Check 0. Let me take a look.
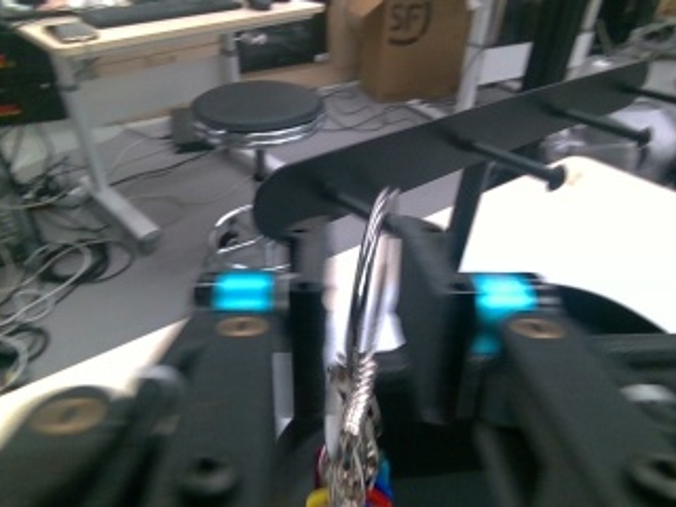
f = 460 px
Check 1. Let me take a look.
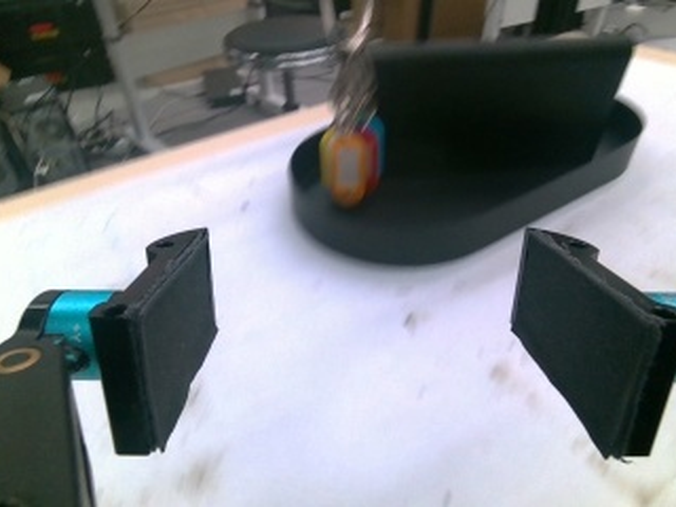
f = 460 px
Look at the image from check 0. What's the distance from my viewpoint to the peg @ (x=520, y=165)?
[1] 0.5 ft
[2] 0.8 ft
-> 1
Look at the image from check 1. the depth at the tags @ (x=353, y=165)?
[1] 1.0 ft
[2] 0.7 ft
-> 1
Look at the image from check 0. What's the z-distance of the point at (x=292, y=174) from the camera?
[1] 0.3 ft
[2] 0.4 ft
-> 2
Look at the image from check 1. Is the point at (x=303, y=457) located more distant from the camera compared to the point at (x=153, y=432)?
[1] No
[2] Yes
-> 2
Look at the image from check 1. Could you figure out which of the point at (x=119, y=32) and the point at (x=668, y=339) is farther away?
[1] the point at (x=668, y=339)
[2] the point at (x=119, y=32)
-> 2
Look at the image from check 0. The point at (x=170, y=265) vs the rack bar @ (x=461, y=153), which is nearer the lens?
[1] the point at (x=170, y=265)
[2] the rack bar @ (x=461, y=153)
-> 2
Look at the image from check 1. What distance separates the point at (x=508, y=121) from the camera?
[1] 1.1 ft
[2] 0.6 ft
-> 1
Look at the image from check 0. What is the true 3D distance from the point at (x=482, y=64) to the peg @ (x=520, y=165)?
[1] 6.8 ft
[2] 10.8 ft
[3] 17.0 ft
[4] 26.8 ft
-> 1
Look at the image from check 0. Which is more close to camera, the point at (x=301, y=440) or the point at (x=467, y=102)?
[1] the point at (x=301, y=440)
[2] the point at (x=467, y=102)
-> 1
